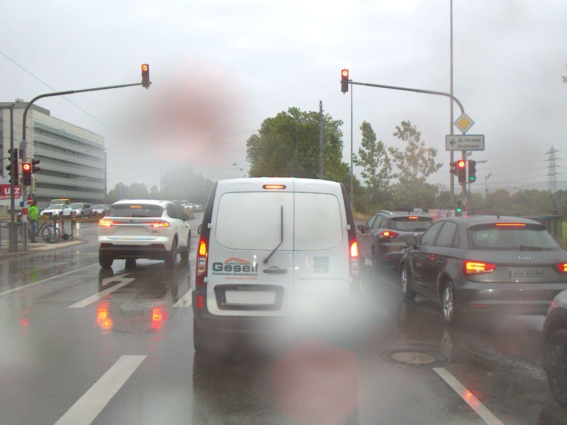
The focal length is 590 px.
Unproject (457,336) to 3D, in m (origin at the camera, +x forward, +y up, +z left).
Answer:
(7.21, -1.45, -2.13)

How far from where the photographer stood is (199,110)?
19.2 ft

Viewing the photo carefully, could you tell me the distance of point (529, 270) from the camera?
287 inches

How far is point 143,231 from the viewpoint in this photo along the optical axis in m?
14.2

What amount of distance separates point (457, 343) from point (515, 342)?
2.31 feet

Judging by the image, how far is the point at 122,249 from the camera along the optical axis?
14.1 m

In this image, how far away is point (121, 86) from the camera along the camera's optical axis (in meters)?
22.8

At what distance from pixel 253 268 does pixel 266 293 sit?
0.86 feet

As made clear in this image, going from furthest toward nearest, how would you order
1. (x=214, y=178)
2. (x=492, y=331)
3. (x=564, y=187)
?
1. (x=564, y=187)
2. (x=492, y=331)
3. (x=214, y=178)

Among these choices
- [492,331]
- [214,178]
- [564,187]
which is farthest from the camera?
[564,187]

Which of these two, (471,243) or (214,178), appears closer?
(214,178)

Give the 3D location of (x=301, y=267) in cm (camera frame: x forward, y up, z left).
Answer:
(575, -51, -17)

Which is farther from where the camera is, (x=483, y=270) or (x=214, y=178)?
(x=483, y=270)

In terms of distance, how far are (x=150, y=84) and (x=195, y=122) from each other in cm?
1809

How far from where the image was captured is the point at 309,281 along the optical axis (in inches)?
228

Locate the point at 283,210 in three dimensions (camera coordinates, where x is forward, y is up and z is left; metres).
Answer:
(5.80, 0.02, 0.00)

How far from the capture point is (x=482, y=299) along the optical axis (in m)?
7.21

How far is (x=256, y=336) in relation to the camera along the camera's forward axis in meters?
5.65

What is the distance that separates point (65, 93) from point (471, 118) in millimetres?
15815

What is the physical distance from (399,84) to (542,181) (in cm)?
651

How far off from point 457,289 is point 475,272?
31cm

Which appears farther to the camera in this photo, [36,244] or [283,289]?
[36,244]

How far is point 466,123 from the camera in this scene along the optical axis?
909 inches
